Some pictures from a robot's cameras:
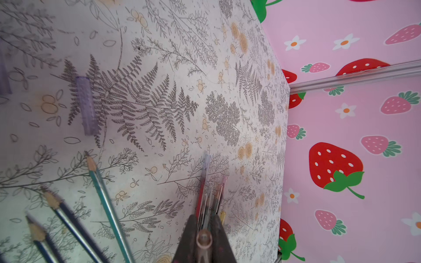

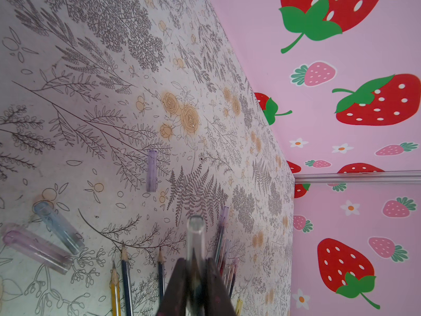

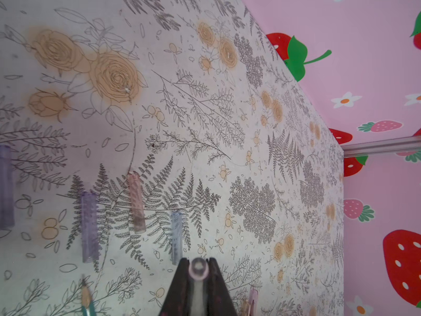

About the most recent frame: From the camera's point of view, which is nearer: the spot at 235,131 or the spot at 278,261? The spot at 235,131 is closer.
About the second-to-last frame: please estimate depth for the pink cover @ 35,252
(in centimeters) Around 11.2 cm.
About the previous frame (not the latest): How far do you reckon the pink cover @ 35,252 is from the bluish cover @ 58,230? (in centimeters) About 1.8 cm apart.
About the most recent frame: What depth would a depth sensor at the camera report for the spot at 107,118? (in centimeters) Looks like 14.1 cm.
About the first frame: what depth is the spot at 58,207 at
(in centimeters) The depth is 11.3 cm.
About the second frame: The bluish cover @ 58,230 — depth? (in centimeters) About 12.7 cm from the camera.
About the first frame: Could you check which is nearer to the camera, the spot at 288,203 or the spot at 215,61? Closer: the spot at 215,61
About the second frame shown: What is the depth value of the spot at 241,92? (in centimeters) I'd estimate 42.7 cm.
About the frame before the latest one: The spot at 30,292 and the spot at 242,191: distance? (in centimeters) 34.6 cm or so.
